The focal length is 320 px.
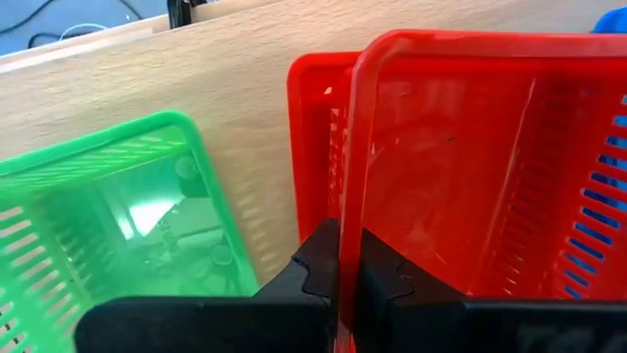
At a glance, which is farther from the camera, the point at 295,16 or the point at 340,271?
the point at 295,16

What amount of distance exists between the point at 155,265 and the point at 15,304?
0.181ft

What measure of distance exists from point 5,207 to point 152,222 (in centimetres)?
5.9

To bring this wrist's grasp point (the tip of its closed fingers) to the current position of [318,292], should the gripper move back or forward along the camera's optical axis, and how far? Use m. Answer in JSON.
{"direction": "back", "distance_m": 0.051}

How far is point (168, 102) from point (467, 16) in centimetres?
15.7

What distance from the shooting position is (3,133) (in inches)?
5.70

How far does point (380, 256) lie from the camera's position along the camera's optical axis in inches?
2.99

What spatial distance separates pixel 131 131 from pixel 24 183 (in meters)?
0.06

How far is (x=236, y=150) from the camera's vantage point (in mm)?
162

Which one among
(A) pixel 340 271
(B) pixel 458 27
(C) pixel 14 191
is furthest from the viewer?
(B) pixel 458 27

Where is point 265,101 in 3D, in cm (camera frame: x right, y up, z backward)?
(-2.5, 3.9, -15.9)

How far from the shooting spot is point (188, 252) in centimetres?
17.0

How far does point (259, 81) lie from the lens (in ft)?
0.51

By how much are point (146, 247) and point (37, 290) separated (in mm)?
47

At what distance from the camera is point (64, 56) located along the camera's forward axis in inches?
5.59

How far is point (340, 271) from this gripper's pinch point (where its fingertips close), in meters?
0.03

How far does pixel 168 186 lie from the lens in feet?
0.53

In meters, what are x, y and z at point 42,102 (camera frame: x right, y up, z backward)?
(-0.126, 0.036, -0.144)

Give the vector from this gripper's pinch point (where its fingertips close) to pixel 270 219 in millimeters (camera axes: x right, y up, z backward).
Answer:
(-35, -2, -64)

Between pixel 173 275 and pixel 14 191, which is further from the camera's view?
pixel 173 275

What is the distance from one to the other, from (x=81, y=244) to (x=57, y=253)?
1.0 cm

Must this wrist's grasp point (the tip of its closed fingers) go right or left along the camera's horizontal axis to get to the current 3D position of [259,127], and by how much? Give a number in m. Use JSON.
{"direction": "left", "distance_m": 0.039}

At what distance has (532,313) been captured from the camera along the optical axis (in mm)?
35

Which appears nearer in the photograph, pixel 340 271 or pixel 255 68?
pixel 340 271

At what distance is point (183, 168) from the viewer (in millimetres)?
159

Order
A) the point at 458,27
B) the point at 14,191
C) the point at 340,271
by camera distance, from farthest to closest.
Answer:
the point at 458,27
the point at 14,191
the point at 340,271

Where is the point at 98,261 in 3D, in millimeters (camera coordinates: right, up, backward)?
(-113, -43, -164)
